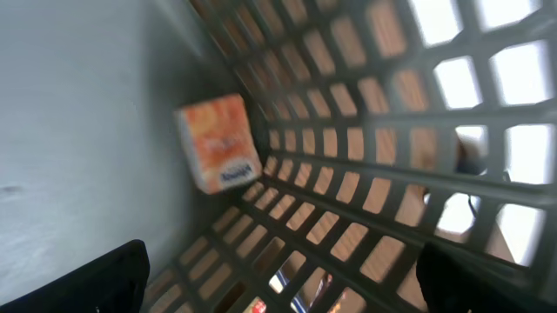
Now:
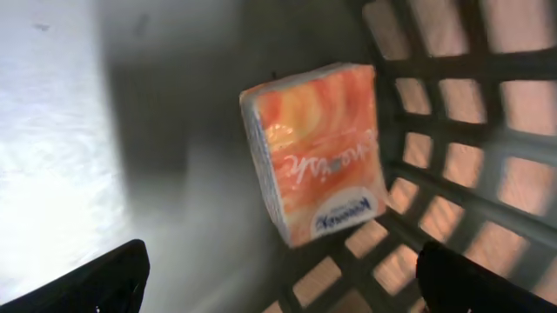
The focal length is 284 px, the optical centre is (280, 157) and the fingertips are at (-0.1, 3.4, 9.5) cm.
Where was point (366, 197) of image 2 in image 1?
[248, 164]
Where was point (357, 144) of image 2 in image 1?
[237, 133]
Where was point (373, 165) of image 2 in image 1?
[249, 145]
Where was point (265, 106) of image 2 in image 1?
[187, 114]
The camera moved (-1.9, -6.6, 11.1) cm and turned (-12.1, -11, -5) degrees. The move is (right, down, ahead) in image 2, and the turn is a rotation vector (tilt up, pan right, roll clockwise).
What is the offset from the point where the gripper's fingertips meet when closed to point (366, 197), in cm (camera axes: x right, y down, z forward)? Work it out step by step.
Same point in image 1: (248, 164)
Lens distortion: small
Without the rotation = (248, 164) rotated by (12.1, 11, 5) degrees = (305, 103)
Shift in y = 103 - 197 = -94 px
Pixels from centre = 103 - 157 = -54 px
Depth = (focal length * move down - pixels from centre * move ahead) / shift = (284 * (-6.6) - (-54) * 11.1) / (-94) = (-1874.4 - (-599.4)) / (-94) = -1275 / (-94) = 13.6 cm
Right of the camera = (x - centre x) * depth / focal length = (366 - 280) * 13.6 / 284 = 4.1 cm
Down from the camera = (y - centre y) * depth / focal length = (197 - 157) * 13.6 / 284 = 1.9 cm
From the fingertips = (right, down, depth) - fingertips = (4.1, 1.9, 13.6) - (-0.1, 3.4, 9.5) = (4.2, -1.5, 4.1) cm
Between the fingers? no
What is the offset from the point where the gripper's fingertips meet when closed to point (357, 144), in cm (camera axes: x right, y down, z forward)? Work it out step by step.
Same point in image 1: (237, 133)
Lens distortion: small
Without the rotation = (237, 133) rotated by (12.1, 11, 5) degrees = (296, 70)
Shift in y = 70 - 144 = -74 px
Pixels from centre = 70 - 157 = -87 px
Depth = (focal length * move down - pixels from centre * move ahead) / shift = (284 * (-6.6) - (-87) * 11.1) / (-74) = (-1874.4 - (-965.7)) / (-74) = -908.7 / (-74) = 12.3 cm
Right of the camera = (x - centre x) * depth / focal length = (357 - 280) * 12.3 / 284 = 3.3 cm
Down from the camera = (y - centre y) * depth / focal length = (144 - 157) * 12.3 / 284 = -0.6 cm
From the fingertips = (right, down, depth) - fingertips = (3.3, -0.6, 12.3) - (-0.1, 3.4, 9.5) = (3.4, -4.0, 2.8) cm
Between the fingers? no
